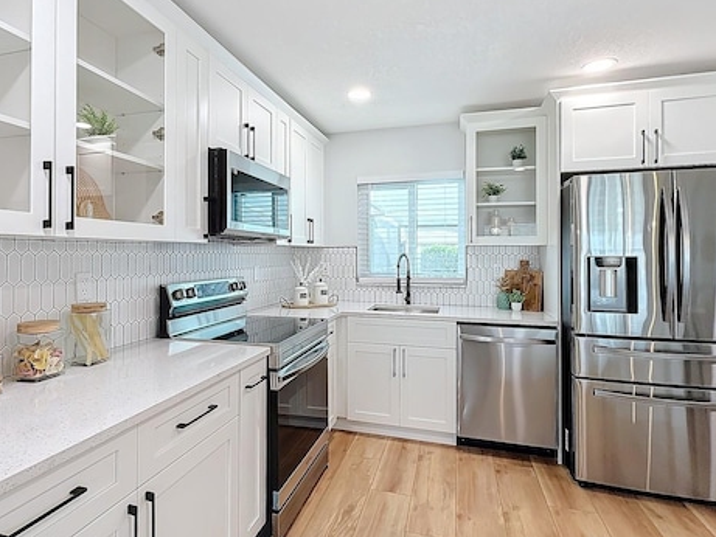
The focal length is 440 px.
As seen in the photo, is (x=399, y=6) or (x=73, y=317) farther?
(x=399, y=6)

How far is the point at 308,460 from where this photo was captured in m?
2.41

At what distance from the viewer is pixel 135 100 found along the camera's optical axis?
1.66 meters

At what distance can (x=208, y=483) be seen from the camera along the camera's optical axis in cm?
153

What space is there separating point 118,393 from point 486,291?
3.03m

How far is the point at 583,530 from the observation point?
230 centimetres

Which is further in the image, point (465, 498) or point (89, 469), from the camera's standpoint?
point (465, 498)

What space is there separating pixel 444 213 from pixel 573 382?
1665 millimetres

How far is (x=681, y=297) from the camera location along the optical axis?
2.53 meters

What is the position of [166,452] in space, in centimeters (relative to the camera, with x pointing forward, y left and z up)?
(130, 57, -55)

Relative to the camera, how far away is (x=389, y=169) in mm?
3917

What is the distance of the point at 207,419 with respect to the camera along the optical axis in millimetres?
1507

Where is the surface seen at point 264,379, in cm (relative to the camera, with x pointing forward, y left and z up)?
(197, 43, -50)

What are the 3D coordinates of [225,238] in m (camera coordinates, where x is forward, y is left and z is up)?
(2.27, 0.70, 0.16)

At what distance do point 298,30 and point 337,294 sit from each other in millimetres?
2390

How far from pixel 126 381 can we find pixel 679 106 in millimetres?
3284

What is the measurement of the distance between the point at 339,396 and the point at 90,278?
2.08 meters

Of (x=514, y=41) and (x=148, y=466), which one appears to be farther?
(x=514, y=41)

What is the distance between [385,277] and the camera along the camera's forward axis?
3.96 meters

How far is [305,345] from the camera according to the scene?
2326 mm

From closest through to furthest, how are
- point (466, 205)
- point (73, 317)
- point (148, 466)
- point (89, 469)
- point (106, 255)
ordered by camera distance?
1. point (89, 469)
2. point (148, 466)
3. point (73, 317)
4. point (106, 255)
5. point (466, 205)

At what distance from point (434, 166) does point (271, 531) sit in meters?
2.95

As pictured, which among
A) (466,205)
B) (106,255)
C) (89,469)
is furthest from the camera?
(466,205)
